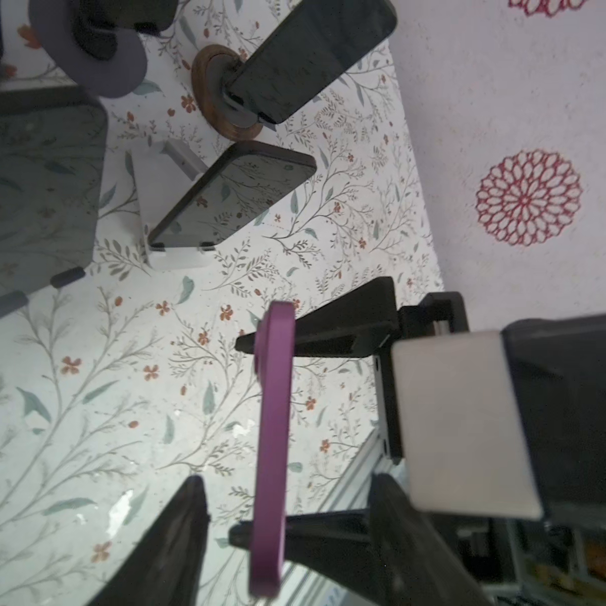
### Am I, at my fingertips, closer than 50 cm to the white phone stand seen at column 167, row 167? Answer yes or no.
yes

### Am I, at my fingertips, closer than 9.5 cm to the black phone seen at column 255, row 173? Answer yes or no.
no

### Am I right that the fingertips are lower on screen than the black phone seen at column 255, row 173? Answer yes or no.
yes

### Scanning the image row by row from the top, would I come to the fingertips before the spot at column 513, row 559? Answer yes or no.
yes

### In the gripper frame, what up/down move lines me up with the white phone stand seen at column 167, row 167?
5.0 cm up

